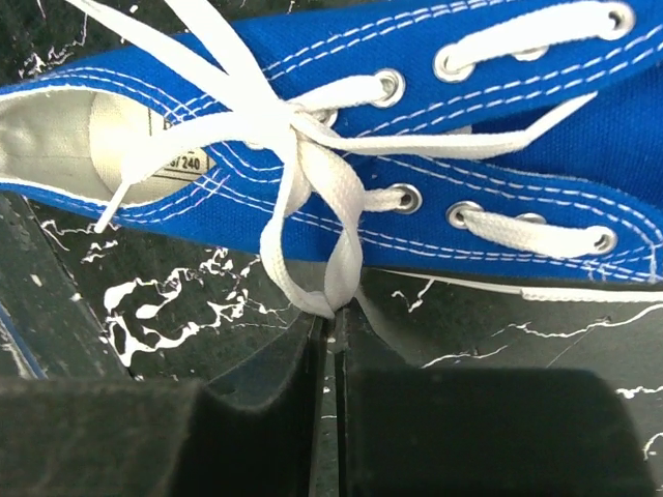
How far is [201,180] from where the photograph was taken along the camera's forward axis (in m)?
0.125

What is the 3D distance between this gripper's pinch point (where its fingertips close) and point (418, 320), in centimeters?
4.2

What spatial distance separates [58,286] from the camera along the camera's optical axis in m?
0.246

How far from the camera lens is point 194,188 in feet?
0.415

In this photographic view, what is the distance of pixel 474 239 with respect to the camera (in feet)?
0.372

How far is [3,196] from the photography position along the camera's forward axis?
0.805 ft

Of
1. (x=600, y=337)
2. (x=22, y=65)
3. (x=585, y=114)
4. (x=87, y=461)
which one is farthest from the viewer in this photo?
(x=22, y=65)

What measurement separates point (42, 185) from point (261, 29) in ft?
0.255

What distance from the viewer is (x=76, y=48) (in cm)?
20.1

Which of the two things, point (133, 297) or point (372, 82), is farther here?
point (133, 297)

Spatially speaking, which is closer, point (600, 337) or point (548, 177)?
point (548, 177)

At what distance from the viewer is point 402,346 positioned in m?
0.178

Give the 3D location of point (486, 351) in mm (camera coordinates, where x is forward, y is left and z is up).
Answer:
(166, -58, -39)

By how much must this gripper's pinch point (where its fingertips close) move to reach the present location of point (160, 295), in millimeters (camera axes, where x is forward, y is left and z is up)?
(70, 82, -3)

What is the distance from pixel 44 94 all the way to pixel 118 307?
130mm

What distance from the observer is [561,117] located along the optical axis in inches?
3.82

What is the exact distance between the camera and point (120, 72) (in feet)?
0.387

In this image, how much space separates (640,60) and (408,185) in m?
0.055

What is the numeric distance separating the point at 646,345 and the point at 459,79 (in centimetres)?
11.4

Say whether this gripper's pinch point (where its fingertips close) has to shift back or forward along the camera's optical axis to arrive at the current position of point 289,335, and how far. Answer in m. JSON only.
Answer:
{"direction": "back", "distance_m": 0.042}

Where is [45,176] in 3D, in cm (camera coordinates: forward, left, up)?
(13.6, 8.4, 2.1)

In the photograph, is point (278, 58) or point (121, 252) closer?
point (278, 58)

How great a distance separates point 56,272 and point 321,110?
0.671ft

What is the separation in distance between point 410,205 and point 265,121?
0.041 meters

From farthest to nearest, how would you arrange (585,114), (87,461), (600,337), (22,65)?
(22,65)
(600,337)
(585,114)
(87,461)

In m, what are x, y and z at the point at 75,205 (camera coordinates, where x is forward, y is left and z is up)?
(0.136, 0.075, 0.013)

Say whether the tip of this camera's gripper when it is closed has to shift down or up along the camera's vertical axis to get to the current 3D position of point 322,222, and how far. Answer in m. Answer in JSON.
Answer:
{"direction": "up", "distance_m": 0.026}
